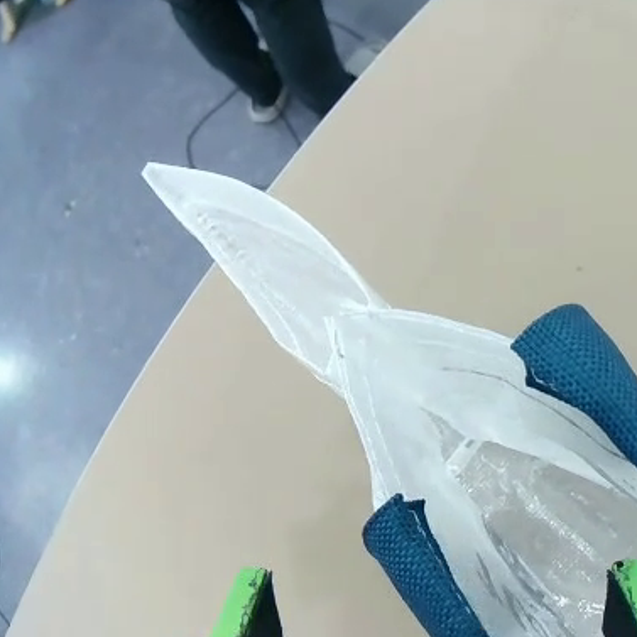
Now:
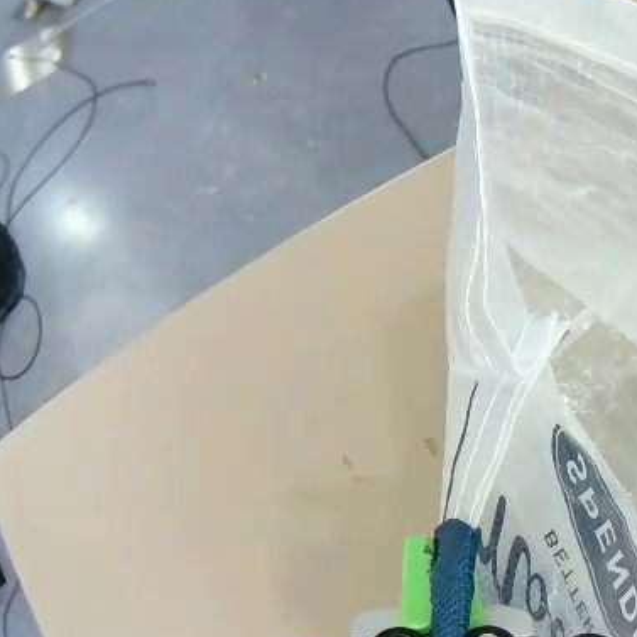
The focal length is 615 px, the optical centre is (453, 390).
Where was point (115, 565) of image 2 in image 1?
out of view
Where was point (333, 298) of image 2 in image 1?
[112, 568]
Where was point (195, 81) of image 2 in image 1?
[17, 236]
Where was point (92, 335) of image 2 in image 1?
[34, 515]
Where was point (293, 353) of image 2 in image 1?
[108, 627]
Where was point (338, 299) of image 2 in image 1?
[117, 568]
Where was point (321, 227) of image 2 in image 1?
[74, 502]
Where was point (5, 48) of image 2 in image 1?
out of view
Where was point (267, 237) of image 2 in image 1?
[138, 361]
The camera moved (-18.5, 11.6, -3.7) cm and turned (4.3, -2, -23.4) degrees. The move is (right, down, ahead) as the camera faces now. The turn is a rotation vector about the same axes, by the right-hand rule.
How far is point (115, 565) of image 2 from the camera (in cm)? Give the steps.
In image 1: out of view, so can't triangulate
Estimated depth ~ 40.8 cm
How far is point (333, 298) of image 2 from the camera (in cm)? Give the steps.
In image 1: (112, 568)
Lens distortion: too large to triangulate
Estimated depth ~ 42.4 cm
